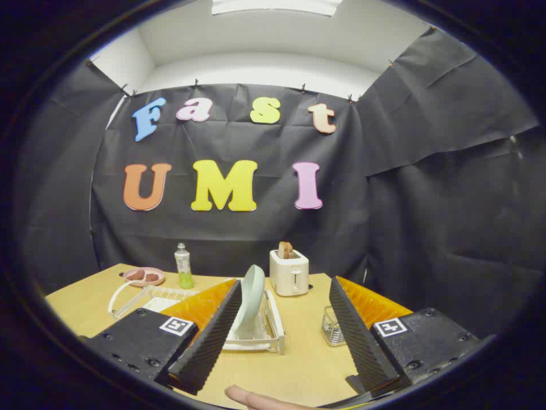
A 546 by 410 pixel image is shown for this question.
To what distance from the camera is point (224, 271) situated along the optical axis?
0.895m

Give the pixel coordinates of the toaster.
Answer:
(289, 272)

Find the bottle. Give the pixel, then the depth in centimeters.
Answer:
[183,266], 64.4 centimeters

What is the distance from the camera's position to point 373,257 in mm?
943

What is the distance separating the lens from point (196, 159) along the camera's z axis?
3.030 feet

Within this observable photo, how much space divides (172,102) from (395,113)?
1384mm

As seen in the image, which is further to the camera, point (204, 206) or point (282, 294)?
point (204, 206)

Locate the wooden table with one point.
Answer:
(91, 301)

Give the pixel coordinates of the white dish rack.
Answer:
(267, 336)

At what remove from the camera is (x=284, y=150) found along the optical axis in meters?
1.010

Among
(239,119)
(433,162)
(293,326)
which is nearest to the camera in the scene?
(293,326)

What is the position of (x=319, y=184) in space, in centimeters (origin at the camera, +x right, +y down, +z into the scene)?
(26.4, -13.6, 101.2)

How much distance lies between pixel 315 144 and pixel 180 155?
31.83 inches

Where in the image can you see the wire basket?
[332,326]

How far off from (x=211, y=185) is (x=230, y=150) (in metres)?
0.243

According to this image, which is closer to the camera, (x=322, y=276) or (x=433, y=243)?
(x=433, y=243)

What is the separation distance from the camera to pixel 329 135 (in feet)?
3.495

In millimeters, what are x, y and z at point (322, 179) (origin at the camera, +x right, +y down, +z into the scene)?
(282, -168, 1014)

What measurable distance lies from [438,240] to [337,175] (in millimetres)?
728

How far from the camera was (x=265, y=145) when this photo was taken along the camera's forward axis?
1002 mm

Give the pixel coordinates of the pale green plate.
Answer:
(251,301)

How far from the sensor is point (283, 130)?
3.367ft

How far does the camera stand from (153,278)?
2.084 ft
